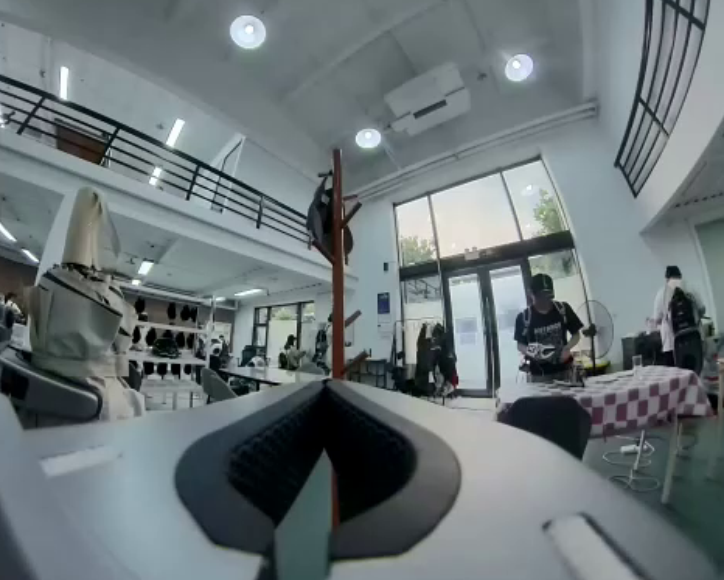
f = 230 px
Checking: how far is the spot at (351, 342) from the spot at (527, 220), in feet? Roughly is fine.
It's about 14 ft.
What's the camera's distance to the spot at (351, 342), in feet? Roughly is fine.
It's about 17 ft away.
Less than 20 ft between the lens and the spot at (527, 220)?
yes
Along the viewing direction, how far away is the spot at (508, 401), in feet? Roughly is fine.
It's 4 ft away.
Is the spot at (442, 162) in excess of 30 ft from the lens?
no
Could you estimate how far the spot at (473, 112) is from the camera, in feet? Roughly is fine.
About 13 ft.
